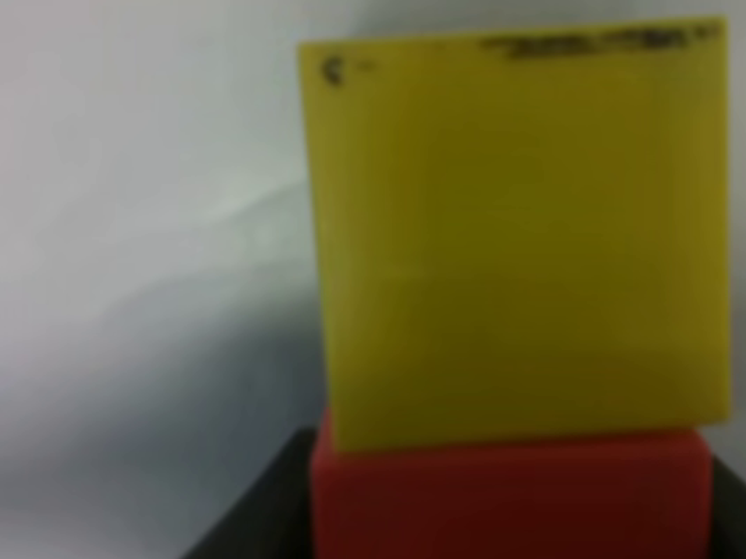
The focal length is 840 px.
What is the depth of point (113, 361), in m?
0.117
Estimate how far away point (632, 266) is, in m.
0.088
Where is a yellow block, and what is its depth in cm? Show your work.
Pixel: (519, 184)
Edge pixels: (512, 31), (537, 436)
Span in the image = √((537 - 512)² + (436 - 31)²) = 406 px
True span ≈ 4.3 cm
Distance from the camera = focal length × true span / span in the image = 840 × 4.3 / 406 = 8.9 cm
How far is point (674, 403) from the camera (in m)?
0.092
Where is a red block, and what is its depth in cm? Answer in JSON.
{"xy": [611, 512], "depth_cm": 9.3}
